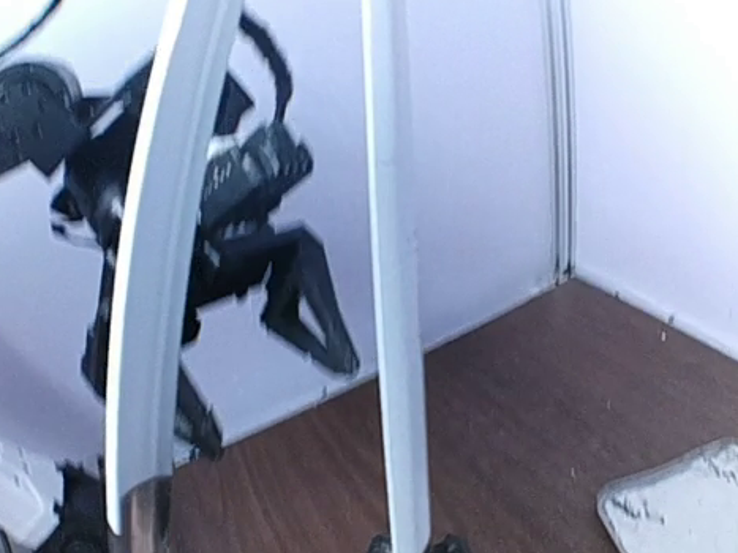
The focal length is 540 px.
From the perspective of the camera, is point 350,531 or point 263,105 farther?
point 263,105

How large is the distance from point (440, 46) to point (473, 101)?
9.2 centimetres

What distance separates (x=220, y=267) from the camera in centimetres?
26.2

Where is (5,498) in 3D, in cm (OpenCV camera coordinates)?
(-28.2, 16.9, 32.4)

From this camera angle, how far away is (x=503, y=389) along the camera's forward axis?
625 millimetres

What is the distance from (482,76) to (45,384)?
0.673m

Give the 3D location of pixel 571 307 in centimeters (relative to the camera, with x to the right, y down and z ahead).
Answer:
(29.3, 4.6, 74.1)

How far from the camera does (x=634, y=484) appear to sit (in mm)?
457

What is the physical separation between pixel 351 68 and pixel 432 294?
0.337 metres

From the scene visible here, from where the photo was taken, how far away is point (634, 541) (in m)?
0.404

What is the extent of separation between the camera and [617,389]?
22.86 inches

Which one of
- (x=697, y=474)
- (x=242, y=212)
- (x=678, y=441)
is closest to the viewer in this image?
(x=242, y=212)

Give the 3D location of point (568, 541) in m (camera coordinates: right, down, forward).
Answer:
(0.178, 0.244, 0.427)

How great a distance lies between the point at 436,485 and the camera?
1.694 feet

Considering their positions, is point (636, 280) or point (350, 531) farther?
point (636, 280)

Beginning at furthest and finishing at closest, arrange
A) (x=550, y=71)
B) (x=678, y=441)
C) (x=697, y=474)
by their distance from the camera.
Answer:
1. (x=550, y=71)
2. (x=678, y=441)
3. (x=697, y=474)

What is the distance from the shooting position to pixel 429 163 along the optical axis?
0.680 m

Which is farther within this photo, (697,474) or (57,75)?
(697,474)

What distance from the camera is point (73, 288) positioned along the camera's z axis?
529 mm

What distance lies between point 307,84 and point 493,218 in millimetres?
346

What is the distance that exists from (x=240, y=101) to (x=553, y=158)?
60.5cm

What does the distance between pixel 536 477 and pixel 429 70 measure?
487 mm

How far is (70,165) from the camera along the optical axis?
288 mm
